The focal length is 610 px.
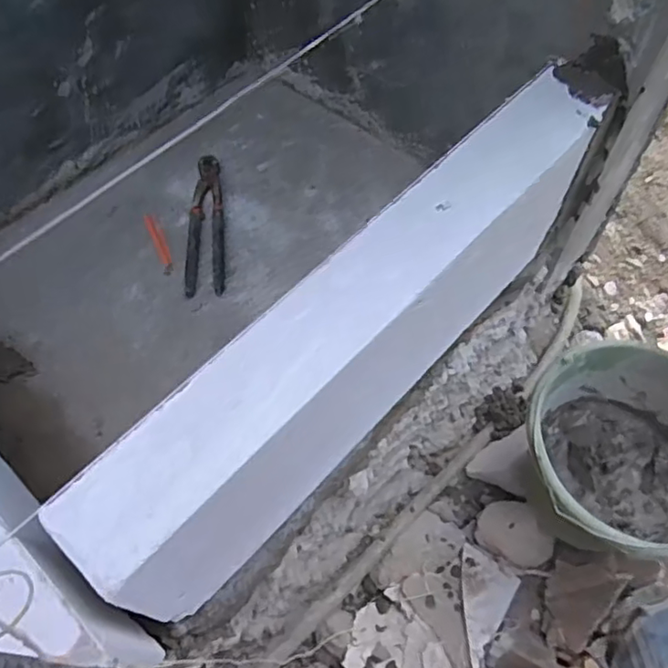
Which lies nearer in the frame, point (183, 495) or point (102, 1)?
point (183, 495)

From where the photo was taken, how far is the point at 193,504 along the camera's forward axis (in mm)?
391

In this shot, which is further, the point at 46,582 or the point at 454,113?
the point at 454,113

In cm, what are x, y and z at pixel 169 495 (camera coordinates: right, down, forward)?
(-10.6, 10.4, 39.2)

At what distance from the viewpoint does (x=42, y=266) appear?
0.766m

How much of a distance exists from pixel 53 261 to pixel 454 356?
1.677 ft

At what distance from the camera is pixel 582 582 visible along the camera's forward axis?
0.741 m

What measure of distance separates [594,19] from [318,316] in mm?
372

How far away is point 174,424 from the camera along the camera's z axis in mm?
414

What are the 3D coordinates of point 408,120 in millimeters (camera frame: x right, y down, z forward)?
(94, -270, 770)

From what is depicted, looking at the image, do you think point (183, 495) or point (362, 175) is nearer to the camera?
point (183, 495)

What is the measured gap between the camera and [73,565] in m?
0.379

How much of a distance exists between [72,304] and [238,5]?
0.464 metres

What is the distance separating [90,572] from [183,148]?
0.620 meters

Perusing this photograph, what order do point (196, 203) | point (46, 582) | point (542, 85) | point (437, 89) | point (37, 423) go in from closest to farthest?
1. point (46, 582)
2. point (542, 85)
3. point (37, 423)
4. point (437, 89)
5. point (196, 203)

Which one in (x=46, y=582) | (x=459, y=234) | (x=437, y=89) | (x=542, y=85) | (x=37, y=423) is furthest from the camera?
(x=437, y=89)

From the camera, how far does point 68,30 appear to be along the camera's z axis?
693 mm

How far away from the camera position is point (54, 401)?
2.164ft

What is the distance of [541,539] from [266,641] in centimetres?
36.1

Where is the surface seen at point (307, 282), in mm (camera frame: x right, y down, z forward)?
(-20, -40, 477)

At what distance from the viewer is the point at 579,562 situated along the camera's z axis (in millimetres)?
762

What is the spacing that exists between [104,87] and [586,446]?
75.8cm

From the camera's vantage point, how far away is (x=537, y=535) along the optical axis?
2.533 ft
